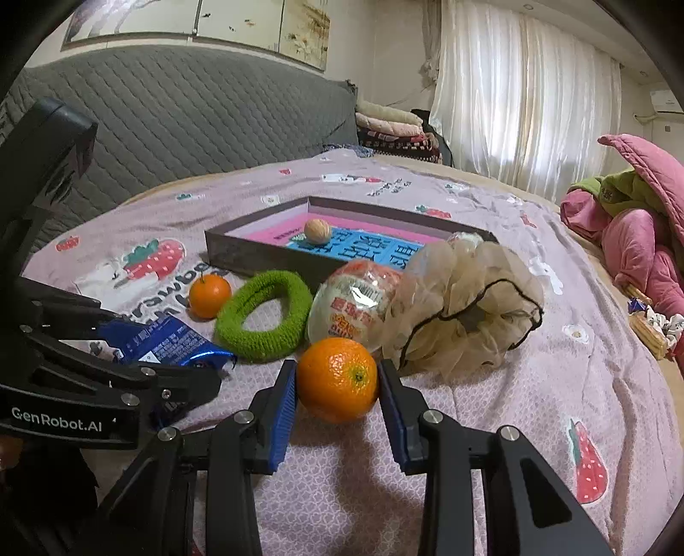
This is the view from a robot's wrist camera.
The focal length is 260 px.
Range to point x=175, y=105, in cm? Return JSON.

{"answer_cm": 54.0}

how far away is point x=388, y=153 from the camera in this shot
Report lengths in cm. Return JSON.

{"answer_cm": 176.3}

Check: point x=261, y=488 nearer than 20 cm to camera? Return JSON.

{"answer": true}

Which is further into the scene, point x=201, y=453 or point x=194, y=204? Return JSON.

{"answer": "point x=194, y=204"}

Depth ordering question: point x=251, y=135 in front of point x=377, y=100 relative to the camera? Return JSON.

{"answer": true}

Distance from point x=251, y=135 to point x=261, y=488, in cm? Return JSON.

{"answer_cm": 113.8}

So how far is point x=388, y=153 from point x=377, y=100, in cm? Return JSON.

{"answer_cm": 110.5}

